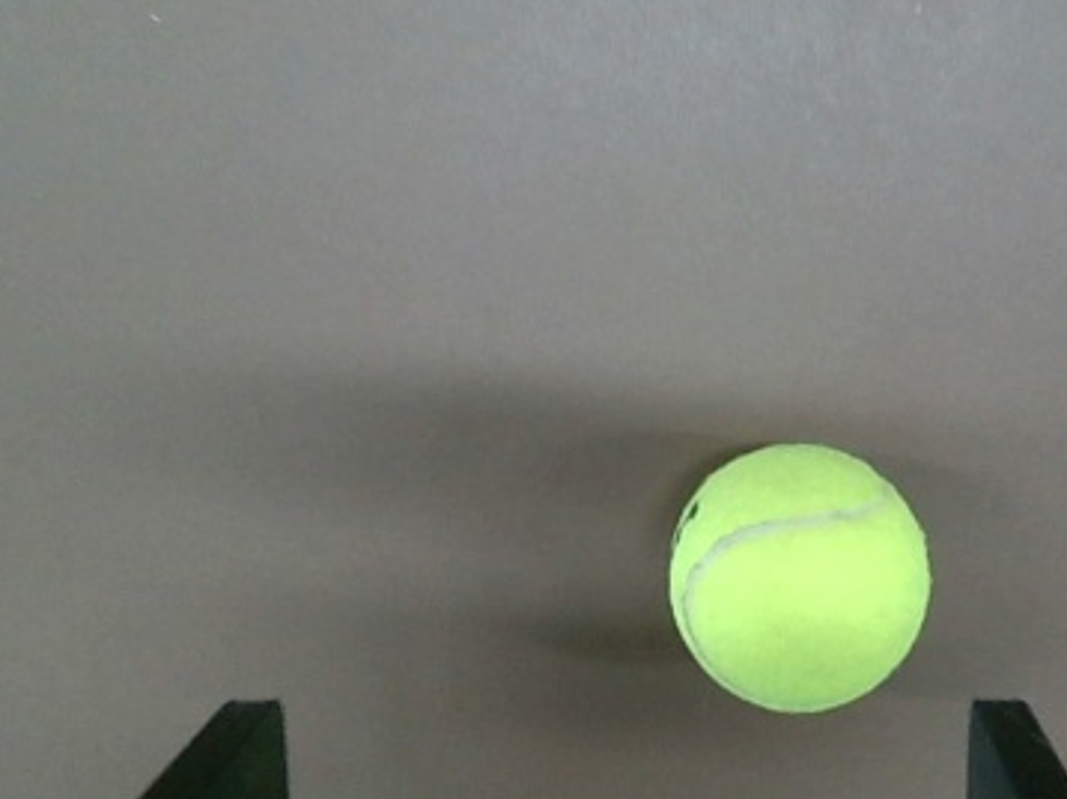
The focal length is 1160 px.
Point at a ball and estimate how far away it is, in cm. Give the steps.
Location: (800, 576)
Endpoints: (800, 445), (800, 714)
Apparent span = 714 - 445 = 269 px
Real span: about 6.2 cm
Depth = focal length * real span / apparent span = 1160 * 6.2 / 269 = 26.7 cm
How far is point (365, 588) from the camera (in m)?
0.320
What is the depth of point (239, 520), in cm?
31.7
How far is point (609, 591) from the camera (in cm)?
32.3
